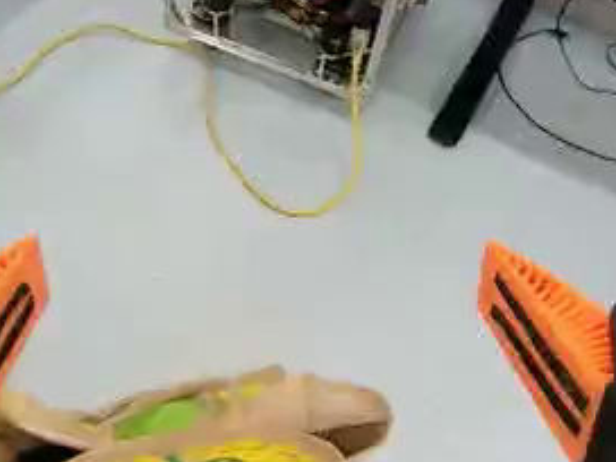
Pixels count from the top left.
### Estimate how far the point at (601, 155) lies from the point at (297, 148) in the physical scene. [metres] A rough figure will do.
0.67 metres.

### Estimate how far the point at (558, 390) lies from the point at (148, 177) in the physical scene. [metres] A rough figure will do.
1.02 metres.

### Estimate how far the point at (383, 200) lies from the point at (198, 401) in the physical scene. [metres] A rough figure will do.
0.53 metres.

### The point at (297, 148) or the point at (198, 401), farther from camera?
The point at (297, 148).

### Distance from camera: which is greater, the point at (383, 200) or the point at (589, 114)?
The point at (589, 114).

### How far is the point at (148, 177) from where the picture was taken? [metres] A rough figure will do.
1.08 metres.

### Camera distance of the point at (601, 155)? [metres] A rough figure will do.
1.24 metres.

